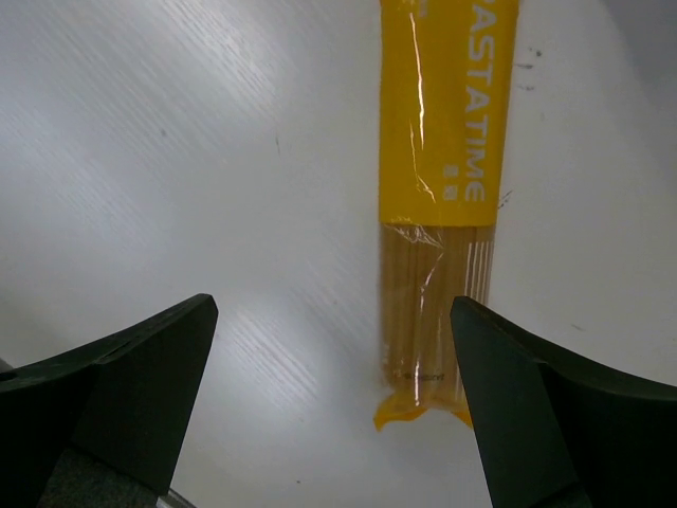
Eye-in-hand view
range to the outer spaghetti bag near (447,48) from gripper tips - 0.181 m.
